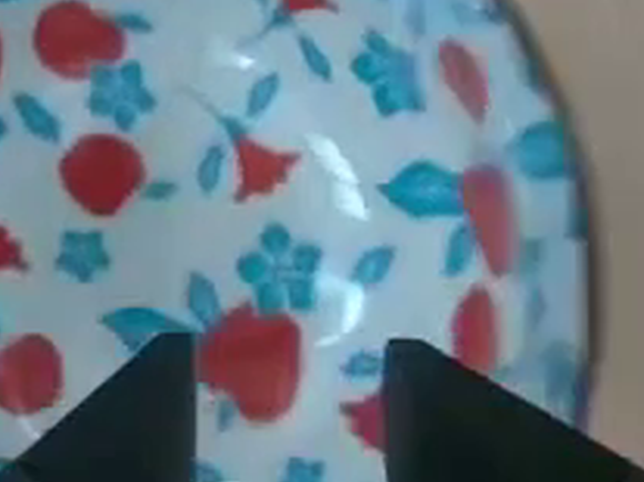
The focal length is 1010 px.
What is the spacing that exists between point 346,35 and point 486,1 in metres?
0.039

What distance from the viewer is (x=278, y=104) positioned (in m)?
0.165

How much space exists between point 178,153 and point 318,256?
3.0 centimetres

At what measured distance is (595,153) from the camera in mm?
167

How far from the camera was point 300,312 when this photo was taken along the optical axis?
0.170m

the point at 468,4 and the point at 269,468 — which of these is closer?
the point at 468,4

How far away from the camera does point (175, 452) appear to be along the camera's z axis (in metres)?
0.082

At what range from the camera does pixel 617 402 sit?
171 mm

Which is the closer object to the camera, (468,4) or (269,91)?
(468,4)

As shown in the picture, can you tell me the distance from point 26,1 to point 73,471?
0.097 meters

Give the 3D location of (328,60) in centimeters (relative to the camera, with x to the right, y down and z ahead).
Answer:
(0.1, -2.8, 15.6)

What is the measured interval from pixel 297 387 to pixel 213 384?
0.015 m

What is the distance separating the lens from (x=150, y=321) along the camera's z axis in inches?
6.91

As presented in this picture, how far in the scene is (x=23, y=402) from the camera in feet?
0.560

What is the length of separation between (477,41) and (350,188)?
1.89 inches

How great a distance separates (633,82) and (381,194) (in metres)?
0.043

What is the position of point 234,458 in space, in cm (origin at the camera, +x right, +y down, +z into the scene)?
(-1.5, 3.6, 16.7)

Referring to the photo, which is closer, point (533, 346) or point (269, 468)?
point (533, 346)

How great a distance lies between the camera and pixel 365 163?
0.527 ft

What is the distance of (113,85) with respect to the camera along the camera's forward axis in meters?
0.166

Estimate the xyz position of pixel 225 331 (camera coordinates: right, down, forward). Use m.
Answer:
(-0.017, 0.015, 0.173)
